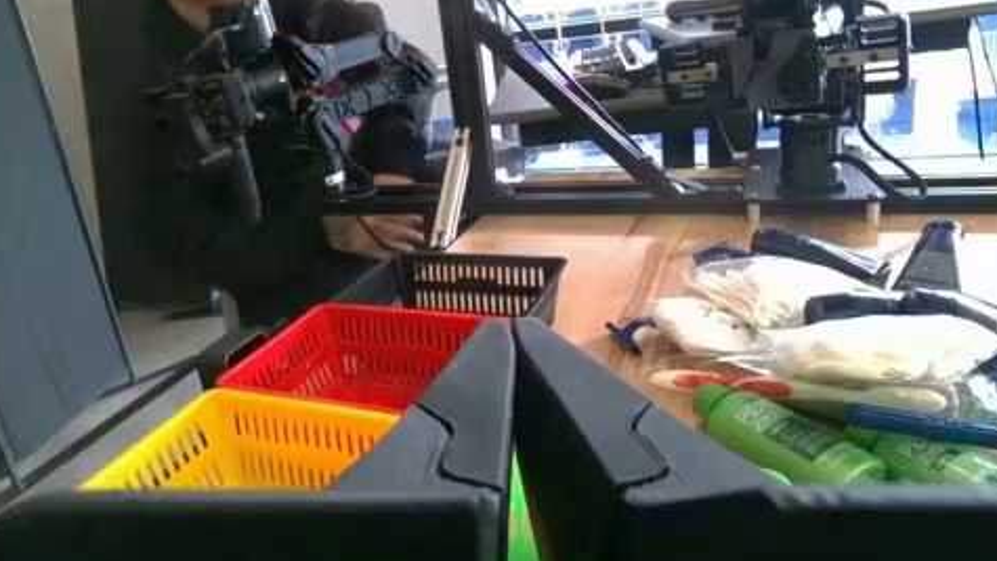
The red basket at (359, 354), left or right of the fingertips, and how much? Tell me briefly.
Approximately 7.9 cm to the left.
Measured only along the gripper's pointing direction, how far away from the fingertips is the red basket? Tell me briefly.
Close to 32.3 cm.
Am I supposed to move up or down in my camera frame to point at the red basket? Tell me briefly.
Needs to go down.
